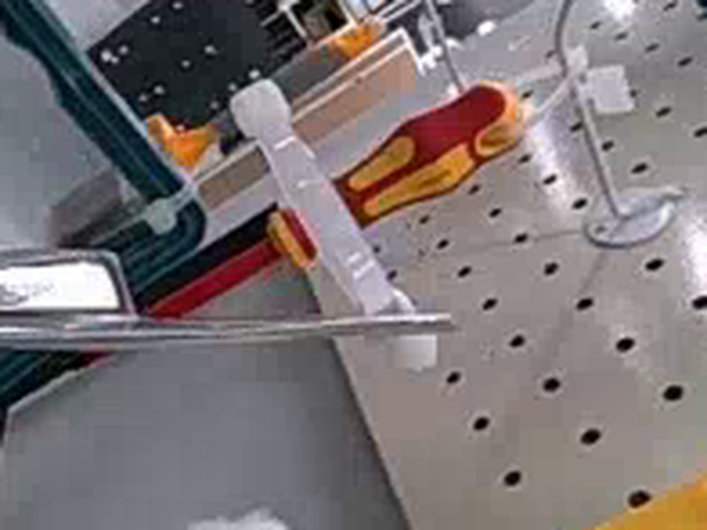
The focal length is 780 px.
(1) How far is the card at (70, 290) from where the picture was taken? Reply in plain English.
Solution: Measured from the camera, the card at (70, 290) is 4.5 inches away.
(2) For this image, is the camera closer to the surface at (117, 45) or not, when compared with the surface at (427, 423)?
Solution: No.
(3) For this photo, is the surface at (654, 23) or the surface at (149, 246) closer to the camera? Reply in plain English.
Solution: Between the surface at (654, 23) and the surface at (149, 246), the one closer to the camera is the surface at (149, 246).
